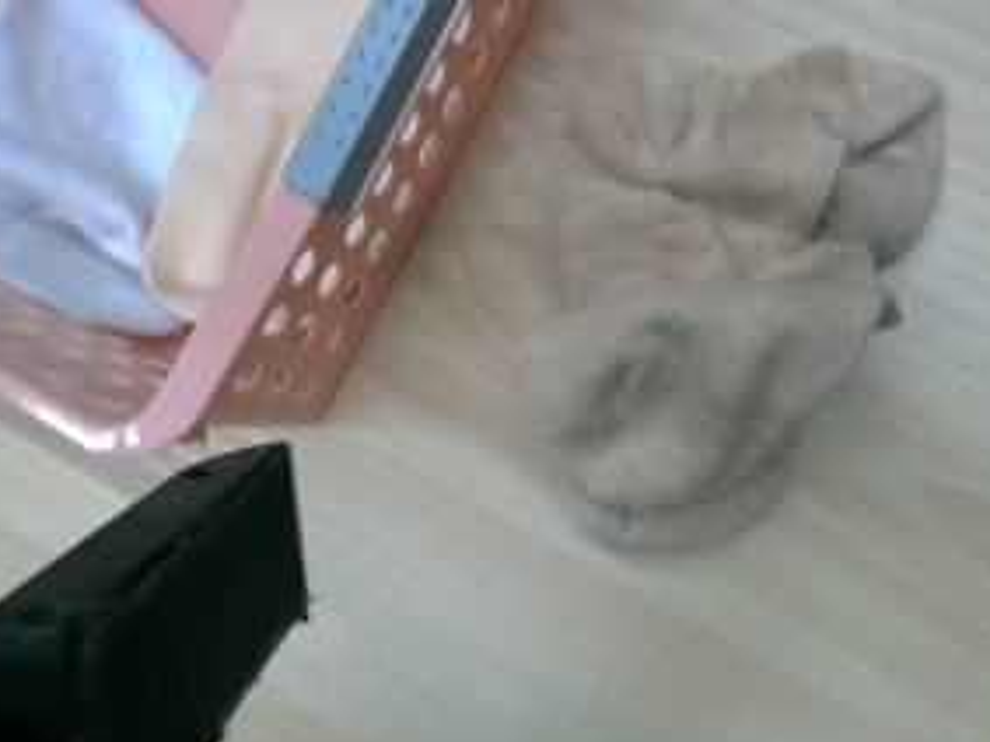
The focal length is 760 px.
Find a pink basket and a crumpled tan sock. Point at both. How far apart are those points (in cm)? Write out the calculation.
Pink basket: pixel (369, 264), depth ≈ 21.0 cm
Crumpled tan sock: pixel (718, 351), depth ≈ 19.4 cm
Offset in the image plane ≈ 9.7 cm
Depth offset = 21.0 − 19.4 = 1.6 cm
Distance = √(offset in the image plane² + depth offset²) = √(9.7² + 1.6²) = 9.8 cm
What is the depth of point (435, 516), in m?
0.23
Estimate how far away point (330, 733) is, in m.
0.23
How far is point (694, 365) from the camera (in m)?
0.20
